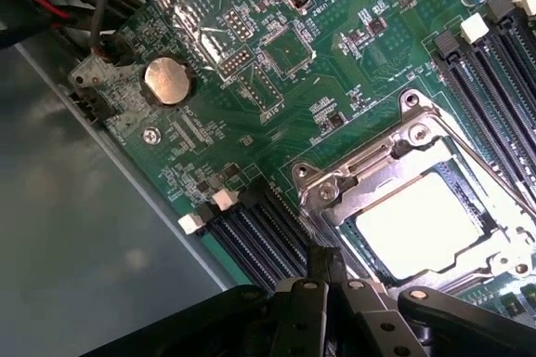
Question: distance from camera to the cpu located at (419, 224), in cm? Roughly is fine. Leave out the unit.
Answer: 16

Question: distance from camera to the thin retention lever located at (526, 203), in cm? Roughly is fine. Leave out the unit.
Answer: 15

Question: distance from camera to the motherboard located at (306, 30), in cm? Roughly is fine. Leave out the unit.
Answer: 15

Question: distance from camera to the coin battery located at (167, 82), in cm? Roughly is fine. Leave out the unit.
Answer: 15

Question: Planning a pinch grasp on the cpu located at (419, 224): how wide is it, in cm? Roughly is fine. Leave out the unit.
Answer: 4

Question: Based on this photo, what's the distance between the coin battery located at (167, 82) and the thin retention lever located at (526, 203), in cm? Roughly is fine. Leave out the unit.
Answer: 16

